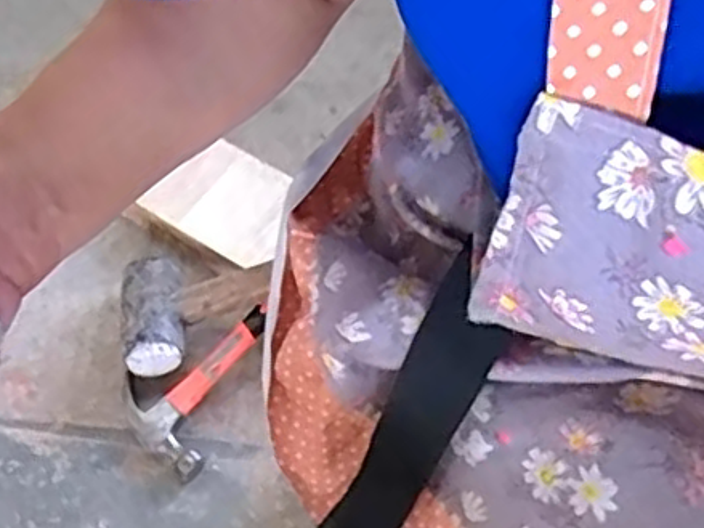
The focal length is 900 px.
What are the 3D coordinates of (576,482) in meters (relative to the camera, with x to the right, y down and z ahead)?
(0.082, 0.082, 0.345)

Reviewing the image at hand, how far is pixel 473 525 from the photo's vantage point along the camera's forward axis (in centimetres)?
37.7

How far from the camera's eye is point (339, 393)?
39.9 cm

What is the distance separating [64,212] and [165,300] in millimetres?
447

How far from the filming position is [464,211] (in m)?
0.390

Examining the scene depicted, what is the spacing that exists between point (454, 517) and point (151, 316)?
43.0 centimetres

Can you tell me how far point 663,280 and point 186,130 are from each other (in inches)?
8.00

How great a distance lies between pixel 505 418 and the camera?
366 millimetres

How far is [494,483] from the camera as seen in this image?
0.368 metres

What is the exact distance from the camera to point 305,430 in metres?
0.428

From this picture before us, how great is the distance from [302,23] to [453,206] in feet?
0.346

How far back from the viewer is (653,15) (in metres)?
0.220

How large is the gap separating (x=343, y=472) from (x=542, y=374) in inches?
4.52

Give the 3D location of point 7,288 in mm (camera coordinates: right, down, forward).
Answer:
(-121, 9, 302)

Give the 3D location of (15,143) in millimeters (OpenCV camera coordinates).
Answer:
(-117, -41, 303)

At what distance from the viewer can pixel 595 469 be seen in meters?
0.341

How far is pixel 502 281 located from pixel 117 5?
19.2cm

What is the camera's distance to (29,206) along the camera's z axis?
307mm
